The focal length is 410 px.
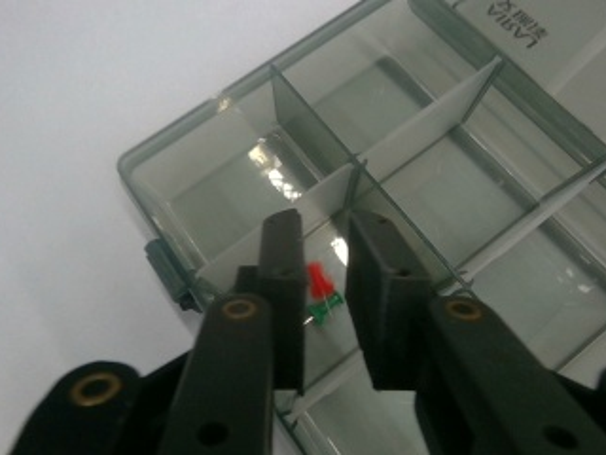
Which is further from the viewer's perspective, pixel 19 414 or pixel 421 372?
pixel 19 414

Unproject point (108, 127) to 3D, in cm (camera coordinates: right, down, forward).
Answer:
(-8.9, -4.5, 18.4)

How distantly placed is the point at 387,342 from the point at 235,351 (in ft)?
0.098

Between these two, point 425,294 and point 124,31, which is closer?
point 425,294

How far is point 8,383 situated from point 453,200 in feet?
0.622

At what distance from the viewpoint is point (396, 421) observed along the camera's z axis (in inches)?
5.79

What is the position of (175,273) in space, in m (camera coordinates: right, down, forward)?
(-0.041, 0.015, 0.132)

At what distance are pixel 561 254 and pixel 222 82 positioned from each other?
160mm

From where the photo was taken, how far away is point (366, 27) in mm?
171

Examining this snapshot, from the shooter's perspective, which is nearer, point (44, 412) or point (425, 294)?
point (44, 412)

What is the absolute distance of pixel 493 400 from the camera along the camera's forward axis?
0.051 meters

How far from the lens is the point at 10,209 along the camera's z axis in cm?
17.3

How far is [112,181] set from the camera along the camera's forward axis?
17.6 cm

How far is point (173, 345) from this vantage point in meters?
0.156

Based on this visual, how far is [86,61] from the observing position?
194 mm

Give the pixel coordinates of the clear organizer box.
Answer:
(413, 190)

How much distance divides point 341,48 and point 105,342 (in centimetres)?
15.2

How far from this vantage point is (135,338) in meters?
0.157
